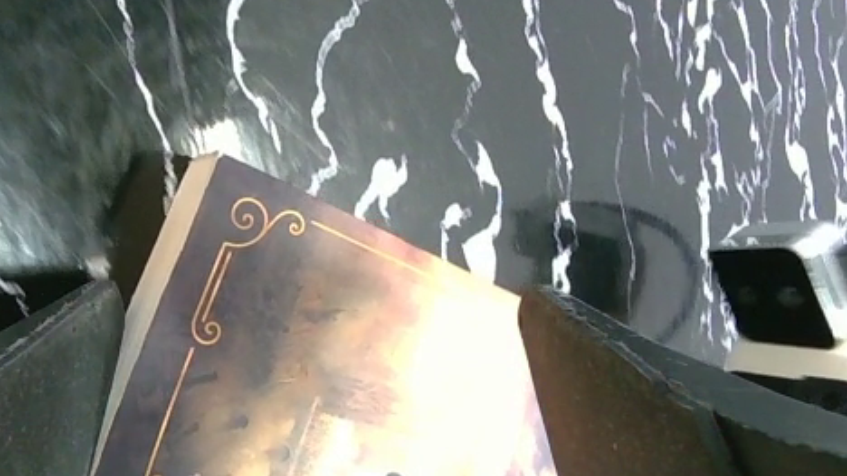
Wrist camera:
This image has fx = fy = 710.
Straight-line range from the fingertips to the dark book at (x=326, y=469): 4 cm.
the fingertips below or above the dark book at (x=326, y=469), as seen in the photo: Above.
